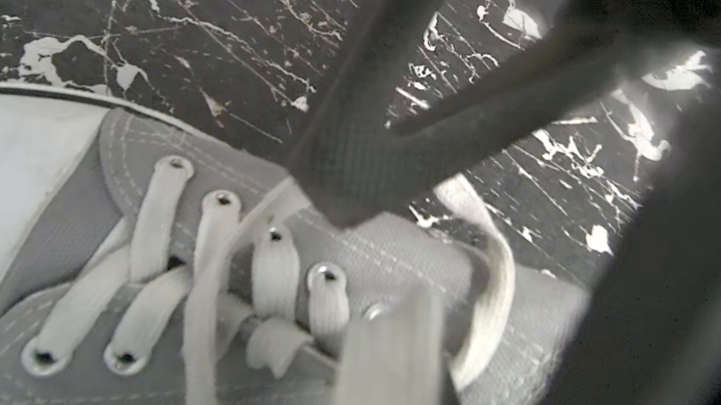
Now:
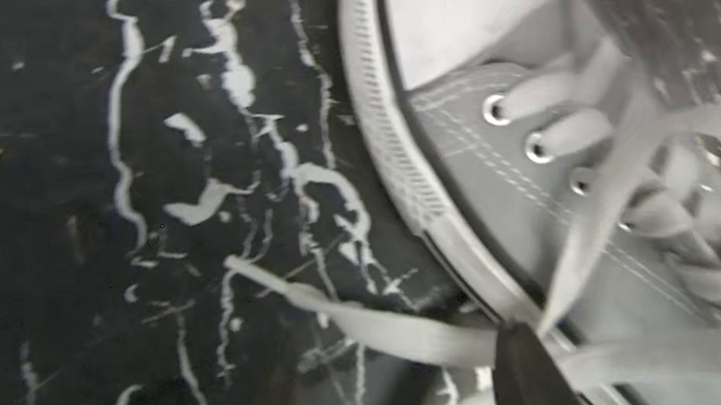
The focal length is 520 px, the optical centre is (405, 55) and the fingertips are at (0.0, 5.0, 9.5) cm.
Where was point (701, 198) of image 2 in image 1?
[311, 294]
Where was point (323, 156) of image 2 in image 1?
out of view
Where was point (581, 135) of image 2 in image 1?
[153, 315]
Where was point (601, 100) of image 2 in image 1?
[161, 257]
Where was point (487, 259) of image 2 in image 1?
out of view
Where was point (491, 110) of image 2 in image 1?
[37, 361]
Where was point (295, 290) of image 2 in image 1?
out of view
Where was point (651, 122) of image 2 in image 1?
[225, 239]
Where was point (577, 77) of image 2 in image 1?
[129, 249]
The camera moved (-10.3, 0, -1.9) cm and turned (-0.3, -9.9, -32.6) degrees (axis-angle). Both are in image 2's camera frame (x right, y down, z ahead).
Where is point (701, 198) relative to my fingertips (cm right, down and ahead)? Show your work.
In image 1: (311, 294)
Lens distortion: small
Without the rotation = (311, 294) rotated by (0.3, 9.9, 32.6) degrees = (289, 222)
Parallax in x = 289 - 701 = -412 px
Pixels from centre = 289 - 405 = -116 px
Depth = (focal length * move right - pixels from centre * move ahead) / parallax = (520 * (-10.3) - (-116) * (-1.9)) / (-412) = (-5356 - 220.4) / (-412) = -5576.4 / (-412) = 13.5 cm
Right of the camera ~ 7.7 cm
Down from the camera ~ 3.5 cm
Offset = (right, down, depth) - fingertips = (7.7, 3.5, 13.5) - (0.0, 5.0, 9.5) = (7.7, -1.5, 4.0) cm
Would the fingertips close on that exact spot? no
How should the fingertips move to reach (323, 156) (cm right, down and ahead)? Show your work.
In image 1: out of view, so can't triangulate
Depth ~ 15.8 cm
Right of the camera ~ -2.5 cm
Down from the camera ~ 2.9 cm
Offset = (right, down, depth) - fingertips = (-2.5, 2.9, 15.8) - (0.0, 5.0, 9.5) = (-2.5, -2.1, 6.3) cm
Would the fingertips close on that exact spot? no
